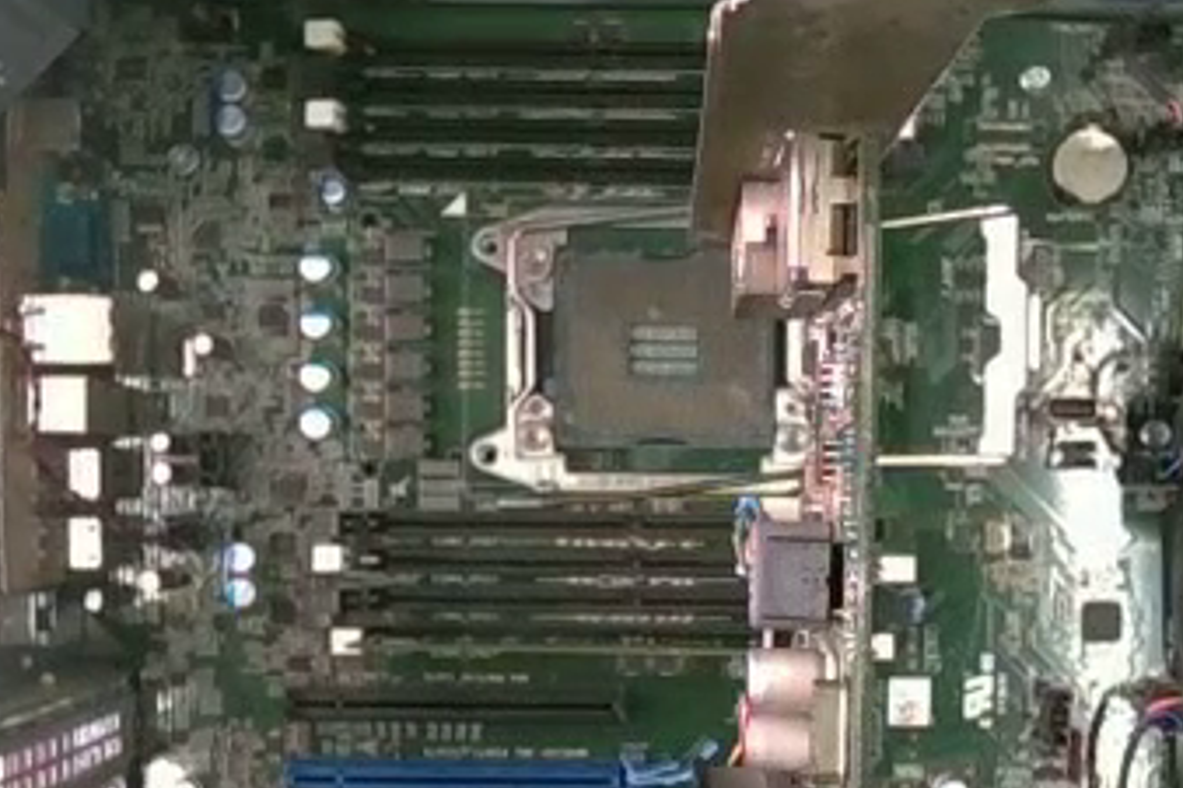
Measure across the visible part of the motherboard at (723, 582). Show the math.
Actual size ≈ 29.2 cm
Edges: (67, 593), (1155, 576)
Size in the image = √((1155 − 67)² + (593 − 576)²) = 1088 px
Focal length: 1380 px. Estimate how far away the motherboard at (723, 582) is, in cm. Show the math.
Depth = focal length × actual size ÷ size in the image = 1380 × 29.2 ÷ 1088 = 37.0 cm
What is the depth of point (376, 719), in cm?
37.4
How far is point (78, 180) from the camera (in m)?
0.361
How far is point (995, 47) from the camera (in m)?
0.367
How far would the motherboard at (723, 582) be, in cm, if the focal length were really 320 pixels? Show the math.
Depth = focal length × actual size ÷ size in the image = 320 × 29.2 ÷ 1088 = 8.6 cm
